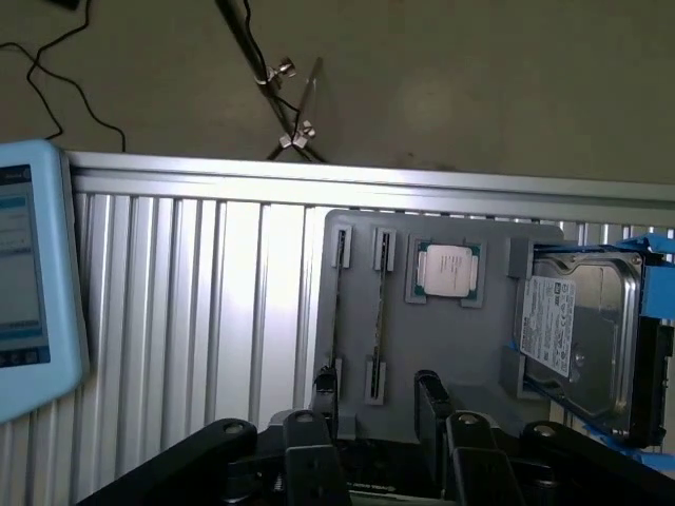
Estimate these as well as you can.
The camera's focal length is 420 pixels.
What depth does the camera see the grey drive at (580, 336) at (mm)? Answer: 247 millimeters
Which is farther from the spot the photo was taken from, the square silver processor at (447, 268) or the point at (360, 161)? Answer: the point at (360, 161)
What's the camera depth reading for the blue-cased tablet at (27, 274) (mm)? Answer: 330 millimeters
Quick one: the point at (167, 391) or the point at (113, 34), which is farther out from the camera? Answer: the point at (113, 34)
